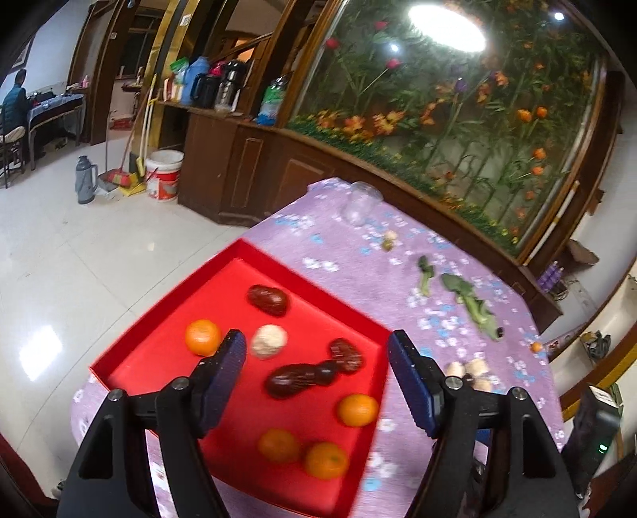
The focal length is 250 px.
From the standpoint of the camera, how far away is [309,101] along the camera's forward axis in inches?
48.55

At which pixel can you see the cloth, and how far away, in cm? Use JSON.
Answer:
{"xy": [358, 255], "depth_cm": 46.7}

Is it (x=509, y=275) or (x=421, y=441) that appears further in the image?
(x=509, y=275)

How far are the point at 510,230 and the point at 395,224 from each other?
120.1 centimetres

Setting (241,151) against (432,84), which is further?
(241,151)

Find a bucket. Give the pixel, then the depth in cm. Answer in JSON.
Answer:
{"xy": [163, 173], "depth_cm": 139.9}

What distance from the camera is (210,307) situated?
0.245 m

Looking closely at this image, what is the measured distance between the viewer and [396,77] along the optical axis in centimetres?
99.7

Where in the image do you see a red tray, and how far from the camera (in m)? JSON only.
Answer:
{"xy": [319, 297], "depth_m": 0.301}

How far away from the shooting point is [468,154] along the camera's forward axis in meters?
1.128

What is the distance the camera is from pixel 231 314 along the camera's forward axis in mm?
251

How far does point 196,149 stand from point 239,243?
4.740ft

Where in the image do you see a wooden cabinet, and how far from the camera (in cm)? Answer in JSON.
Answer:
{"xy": [255, 155], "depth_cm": 136.8}

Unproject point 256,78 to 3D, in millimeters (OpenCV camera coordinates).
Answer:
(-372, -1157, 1127)

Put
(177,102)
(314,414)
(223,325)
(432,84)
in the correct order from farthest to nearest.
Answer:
(177,102), (432,84), (223,325), (314,414)

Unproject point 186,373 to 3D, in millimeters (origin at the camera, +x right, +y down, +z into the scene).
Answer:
(-118, 95, 183)

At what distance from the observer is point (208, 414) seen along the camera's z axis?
6.5 centimetres

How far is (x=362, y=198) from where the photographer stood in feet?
1.684

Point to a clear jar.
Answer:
(360, 203)

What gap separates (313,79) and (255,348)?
1.518 metres

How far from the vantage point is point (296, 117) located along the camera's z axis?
1.299 metres

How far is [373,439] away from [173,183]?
6.215 feet

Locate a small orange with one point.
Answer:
(536, 347)
